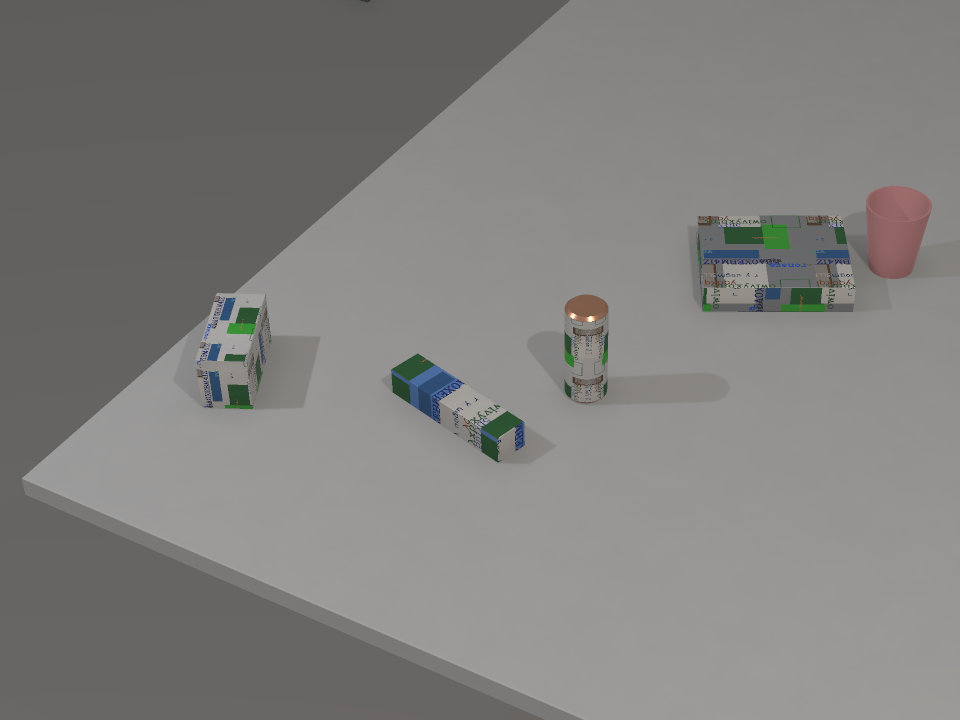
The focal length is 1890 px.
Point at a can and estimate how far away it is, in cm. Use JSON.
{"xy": [586, 348], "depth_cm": 227.8}
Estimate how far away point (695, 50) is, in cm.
302.0
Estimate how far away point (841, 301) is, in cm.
245.7
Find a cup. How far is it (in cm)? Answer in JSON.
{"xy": [895, 229], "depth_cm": 246.1}
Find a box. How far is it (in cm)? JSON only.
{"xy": [774, 264], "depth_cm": 248.7}
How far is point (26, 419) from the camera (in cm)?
344.3
